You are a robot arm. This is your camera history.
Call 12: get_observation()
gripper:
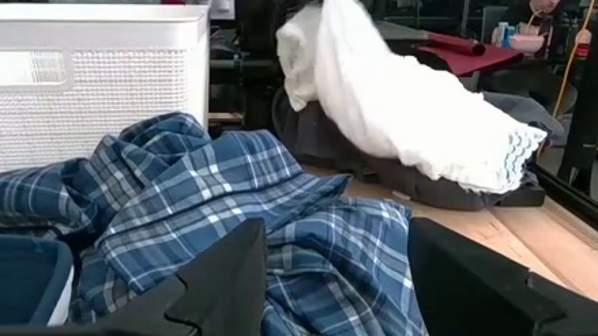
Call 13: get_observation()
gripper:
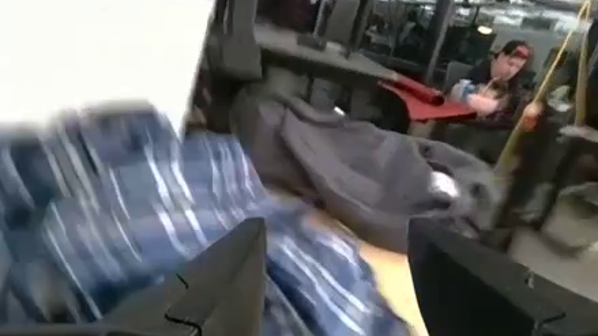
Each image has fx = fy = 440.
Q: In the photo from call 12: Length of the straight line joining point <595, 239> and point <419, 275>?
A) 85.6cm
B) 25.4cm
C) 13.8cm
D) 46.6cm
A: D) 46.6cm
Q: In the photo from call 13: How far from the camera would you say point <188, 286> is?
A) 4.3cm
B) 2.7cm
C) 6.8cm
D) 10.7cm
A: C) 6.8cm
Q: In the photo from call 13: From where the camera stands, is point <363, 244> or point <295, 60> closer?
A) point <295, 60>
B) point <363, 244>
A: B) point <363, 244>
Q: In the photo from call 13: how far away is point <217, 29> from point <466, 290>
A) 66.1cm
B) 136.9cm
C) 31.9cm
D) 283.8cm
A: A) 66.1cm
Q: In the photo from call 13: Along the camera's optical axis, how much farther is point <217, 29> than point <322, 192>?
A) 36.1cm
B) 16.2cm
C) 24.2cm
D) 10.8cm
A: D) 10.8cm
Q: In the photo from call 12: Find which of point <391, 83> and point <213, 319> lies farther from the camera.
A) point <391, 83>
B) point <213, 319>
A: A) point <391, 83>
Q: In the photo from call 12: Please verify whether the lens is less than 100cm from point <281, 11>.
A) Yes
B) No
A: A) Yes
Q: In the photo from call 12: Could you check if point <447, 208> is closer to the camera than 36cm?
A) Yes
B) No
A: B) No
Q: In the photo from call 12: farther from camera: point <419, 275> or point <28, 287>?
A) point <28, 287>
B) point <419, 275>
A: A) point <28, 287>
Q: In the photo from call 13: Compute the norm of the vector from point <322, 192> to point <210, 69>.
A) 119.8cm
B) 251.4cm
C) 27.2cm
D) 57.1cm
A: C) 27.2cm
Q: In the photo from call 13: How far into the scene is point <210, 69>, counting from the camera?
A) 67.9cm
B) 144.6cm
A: A) 67.9cm
